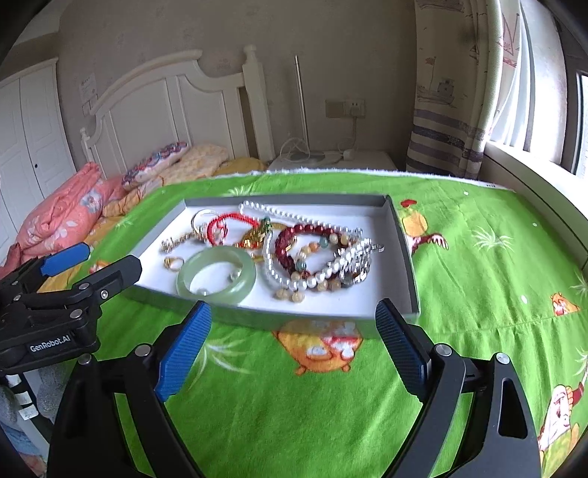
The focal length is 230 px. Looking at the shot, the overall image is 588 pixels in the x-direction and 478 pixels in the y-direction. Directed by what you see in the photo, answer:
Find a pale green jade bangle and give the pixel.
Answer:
[218, 291]

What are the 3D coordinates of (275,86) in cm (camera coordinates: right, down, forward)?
(-8.2, -68.4, 86.6)

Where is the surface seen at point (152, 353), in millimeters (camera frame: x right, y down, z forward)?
(-50, 40, 62)

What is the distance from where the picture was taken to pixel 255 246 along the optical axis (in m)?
0.243

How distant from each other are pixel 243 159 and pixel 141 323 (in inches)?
37.74

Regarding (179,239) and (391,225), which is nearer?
(391,225)

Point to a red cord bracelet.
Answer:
[222, 224]

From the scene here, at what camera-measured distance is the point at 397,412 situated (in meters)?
0.102

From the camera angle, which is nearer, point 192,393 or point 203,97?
point 192,393

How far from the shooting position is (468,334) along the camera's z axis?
131 mm

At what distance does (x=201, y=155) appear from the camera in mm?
934

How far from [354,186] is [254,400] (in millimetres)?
320

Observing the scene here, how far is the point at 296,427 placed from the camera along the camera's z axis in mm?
106

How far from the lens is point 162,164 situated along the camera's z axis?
2.690ft

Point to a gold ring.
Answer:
[174, 263]

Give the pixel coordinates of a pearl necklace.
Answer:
(308, 282)

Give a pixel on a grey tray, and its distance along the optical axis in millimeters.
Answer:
(408, 258), 167 millimeters

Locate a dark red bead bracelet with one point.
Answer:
(289, 239)

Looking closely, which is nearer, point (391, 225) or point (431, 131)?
point (391, 225)

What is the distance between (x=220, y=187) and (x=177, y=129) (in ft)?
2.996

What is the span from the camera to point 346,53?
720 mm

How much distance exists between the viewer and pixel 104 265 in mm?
259

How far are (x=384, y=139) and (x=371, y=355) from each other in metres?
1.019
